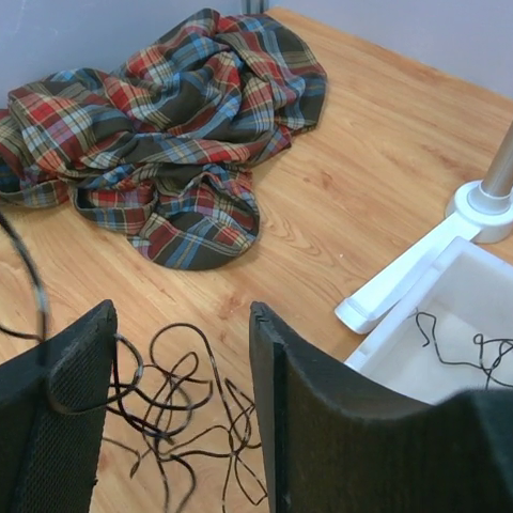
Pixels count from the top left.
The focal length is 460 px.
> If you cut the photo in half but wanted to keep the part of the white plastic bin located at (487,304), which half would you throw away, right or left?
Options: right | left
left
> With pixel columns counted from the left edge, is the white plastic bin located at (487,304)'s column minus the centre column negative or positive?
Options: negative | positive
positive
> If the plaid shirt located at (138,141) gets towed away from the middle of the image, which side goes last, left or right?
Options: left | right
right
